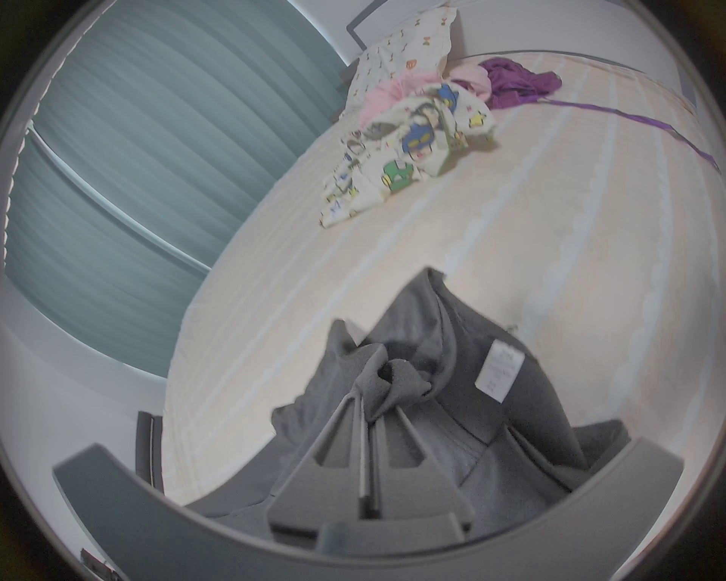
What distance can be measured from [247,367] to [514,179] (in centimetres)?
42.5

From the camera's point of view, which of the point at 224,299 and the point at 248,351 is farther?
the point at 224,299

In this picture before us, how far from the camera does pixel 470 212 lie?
167mm

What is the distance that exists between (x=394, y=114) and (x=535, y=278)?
0.268 metres

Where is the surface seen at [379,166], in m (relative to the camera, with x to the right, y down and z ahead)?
(0.023, -0.162, 0.232)

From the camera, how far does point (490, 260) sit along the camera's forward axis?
139 mm

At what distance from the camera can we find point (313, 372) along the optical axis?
179 mm

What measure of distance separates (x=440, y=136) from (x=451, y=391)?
243 millimetres

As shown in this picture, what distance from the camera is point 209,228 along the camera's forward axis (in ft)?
3.757

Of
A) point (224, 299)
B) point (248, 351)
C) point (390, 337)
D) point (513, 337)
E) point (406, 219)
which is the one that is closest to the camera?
point (513, 337)

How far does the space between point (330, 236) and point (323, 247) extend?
20 millimetres

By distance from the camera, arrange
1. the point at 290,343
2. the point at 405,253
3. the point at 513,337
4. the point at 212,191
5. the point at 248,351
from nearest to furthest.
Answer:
1. the point at 513,337
2. the point at 405,253
3. the point at 290,343
4. the point at 248,351
5. the point at 212,191

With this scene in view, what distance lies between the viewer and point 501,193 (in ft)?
0.506

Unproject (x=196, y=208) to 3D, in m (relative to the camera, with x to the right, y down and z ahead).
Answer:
(-1.134, -0.556, 1.032)

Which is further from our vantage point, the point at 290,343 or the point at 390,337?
the point at 290,343

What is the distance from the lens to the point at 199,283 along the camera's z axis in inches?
50.91

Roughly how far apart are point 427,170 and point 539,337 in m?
0.217

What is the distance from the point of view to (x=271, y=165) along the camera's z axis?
1.138 m

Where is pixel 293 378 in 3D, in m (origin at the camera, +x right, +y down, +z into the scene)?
(-0.078, 0.099, 0.204)

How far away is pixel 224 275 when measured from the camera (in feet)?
2.165

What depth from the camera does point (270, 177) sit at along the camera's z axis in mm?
1178

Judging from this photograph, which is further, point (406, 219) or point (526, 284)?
point (406, 219)

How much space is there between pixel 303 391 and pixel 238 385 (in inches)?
7.05
